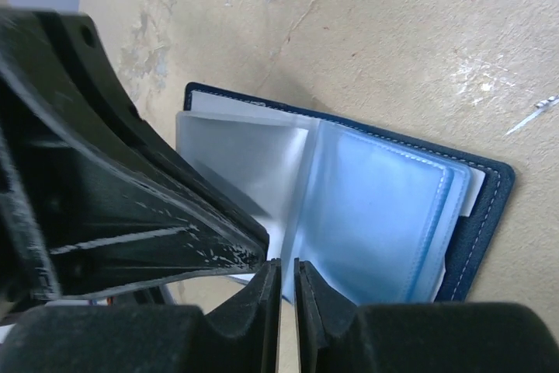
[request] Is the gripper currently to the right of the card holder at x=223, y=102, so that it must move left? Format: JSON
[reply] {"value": true}
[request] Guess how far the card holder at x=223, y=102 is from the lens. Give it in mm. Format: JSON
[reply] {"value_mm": 185}
